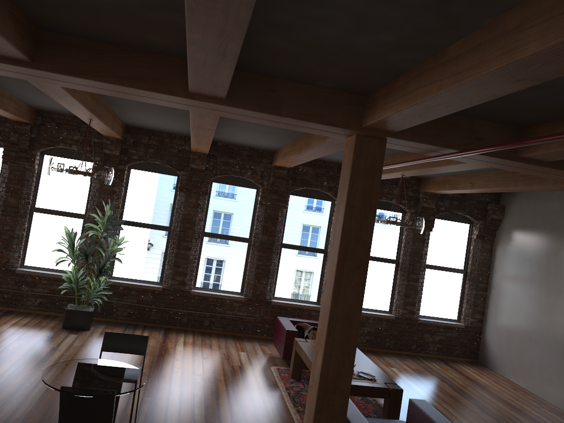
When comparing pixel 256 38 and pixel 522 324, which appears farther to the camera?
pixel 522 324

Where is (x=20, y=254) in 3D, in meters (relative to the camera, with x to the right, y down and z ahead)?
(-4.43, 1.12, 8.27)

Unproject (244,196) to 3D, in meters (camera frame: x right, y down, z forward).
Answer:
(-0.70, 0.14, 9.08)

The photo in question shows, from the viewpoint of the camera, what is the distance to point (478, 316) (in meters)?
9.66

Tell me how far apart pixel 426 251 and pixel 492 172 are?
2.78 meters

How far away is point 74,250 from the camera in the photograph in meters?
7.89

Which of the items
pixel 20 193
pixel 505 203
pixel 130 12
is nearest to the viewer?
pixel 130 12

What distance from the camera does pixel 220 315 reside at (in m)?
8.76

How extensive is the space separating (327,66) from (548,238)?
21.6ft

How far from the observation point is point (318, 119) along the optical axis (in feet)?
13.4

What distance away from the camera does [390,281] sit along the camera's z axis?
9537 millimetres

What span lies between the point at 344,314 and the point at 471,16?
2.69m

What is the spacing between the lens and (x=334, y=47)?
10.2 ft

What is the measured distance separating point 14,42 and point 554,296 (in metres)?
8.26

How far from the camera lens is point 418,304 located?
9.49 m

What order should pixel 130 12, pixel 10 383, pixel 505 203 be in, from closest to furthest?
pixel 130 12
pixel 10 383
pixel 505 203

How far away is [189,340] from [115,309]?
1.48 meters

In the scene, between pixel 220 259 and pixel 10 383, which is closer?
pixel 10 383

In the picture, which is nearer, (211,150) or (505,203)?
(211,150)

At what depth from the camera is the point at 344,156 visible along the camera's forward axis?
451cm

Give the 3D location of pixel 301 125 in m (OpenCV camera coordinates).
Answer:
(0.17, -0.56, 4.31)

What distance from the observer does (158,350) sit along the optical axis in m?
7.28

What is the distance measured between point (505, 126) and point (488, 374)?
242 inches
